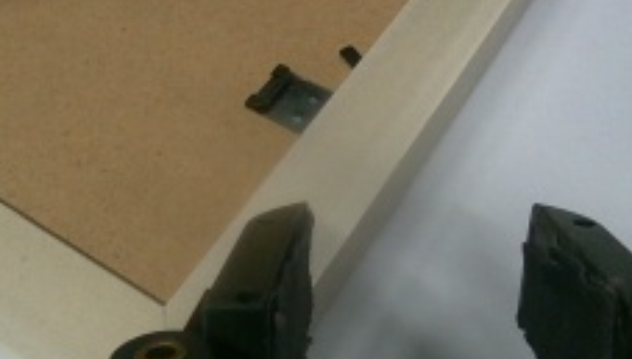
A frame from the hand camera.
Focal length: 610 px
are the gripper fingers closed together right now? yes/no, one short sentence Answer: No, they're apart.
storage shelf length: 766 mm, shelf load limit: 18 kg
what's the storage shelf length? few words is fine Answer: 766 mm long
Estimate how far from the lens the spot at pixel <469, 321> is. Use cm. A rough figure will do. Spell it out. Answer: Thirteen centimetres.
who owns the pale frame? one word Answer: Unknown
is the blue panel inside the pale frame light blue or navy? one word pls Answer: Brown
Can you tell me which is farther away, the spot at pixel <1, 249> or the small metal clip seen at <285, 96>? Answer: The small metal clip seen at <285, 96>.
